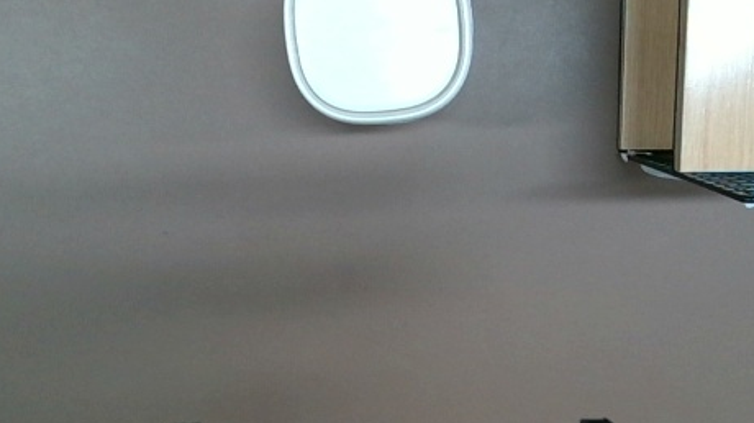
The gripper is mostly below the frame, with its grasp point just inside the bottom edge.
Prompt: Along the approach vector, what's the offset from the TCP to the bin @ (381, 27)? In mm, please. Number only.
Response: 307

Prompt: Relative to the hand, does the bin fall on the left or right?
Response: left

Prompt: In the wrist cam view, is the bin up or down from where the gripper points, and by how much? In mm, please. Number only. Positive means down.
Response: -135

